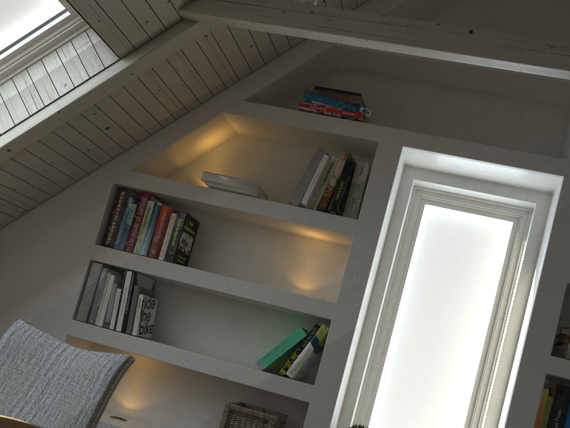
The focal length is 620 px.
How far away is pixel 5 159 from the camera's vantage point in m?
2.31

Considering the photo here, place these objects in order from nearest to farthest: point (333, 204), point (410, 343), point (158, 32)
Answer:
point (158, 32)
point (333, 204)
point (410, 343)

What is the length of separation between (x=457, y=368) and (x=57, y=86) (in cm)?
185

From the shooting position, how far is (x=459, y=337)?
100.0 inches

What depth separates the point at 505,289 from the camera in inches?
97.7

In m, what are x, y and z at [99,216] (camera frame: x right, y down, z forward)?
(-0.76, 0.02, 2.65)

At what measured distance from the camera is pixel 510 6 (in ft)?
8.95

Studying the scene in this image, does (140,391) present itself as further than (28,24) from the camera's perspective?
Yes

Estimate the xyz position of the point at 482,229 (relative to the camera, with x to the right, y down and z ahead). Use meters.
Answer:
(0.84, 0.06, 2.65)

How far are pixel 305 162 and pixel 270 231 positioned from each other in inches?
12.9

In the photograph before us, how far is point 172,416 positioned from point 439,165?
1507 millimetres

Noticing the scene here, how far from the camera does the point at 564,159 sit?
2.30m

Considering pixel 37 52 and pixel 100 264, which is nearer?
pixel 37 52

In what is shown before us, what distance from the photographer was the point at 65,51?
2.29 metres

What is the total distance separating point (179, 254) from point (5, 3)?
1.04 meters

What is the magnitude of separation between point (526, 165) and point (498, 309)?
58cm

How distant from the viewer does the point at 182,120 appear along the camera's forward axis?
2685 millimetres

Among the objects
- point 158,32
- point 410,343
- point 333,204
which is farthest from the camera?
point 410,343

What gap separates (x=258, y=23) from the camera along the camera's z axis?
2.10 meters

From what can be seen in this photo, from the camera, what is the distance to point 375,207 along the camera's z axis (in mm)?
2401

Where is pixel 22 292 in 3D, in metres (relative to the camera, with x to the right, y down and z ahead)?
(-1.09, 0.33, 2.63)

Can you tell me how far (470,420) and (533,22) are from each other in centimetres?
166

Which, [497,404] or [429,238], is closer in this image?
[497,404]
